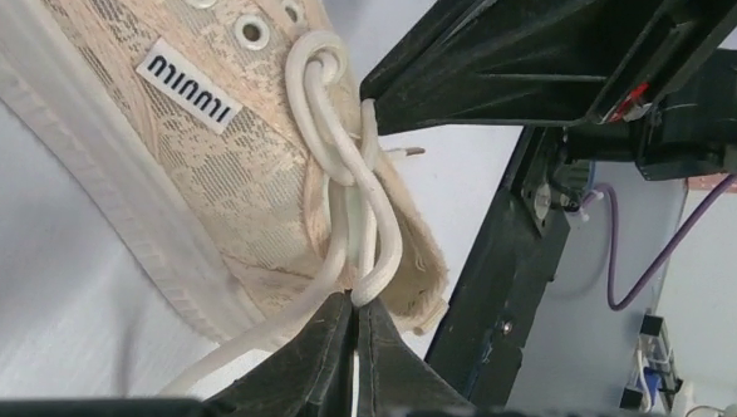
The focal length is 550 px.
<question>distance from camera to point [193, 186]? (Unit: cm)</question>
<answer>Depth: 15.5 cm.</answer>
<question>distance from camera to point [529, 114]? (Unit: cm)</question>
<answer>Estimated at 20.2 cm.</answer>
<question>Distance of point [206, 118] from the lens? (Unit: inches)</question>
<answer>That's 5.6 in.</answer>
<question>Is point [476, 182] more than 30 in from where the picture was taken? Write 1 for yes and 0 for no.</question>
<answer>0</answer>
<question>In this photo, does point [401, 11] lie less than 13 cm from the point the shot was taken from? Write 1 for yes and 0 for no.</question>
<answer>0</answer>
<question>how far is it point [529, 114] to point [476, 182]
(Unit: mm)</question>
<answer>It's about 171 mm.</answer>
